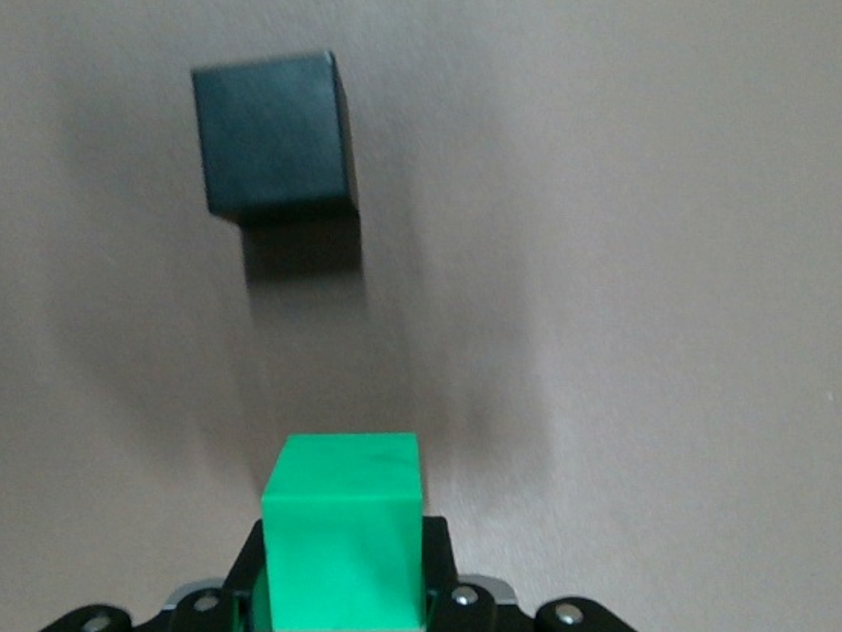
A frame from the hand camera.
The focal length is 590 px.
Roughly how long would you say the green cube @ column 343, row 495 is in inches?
1.9

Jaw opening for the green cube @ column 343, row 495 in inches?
1.3

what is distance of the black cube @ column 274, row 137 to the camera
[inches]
5.1

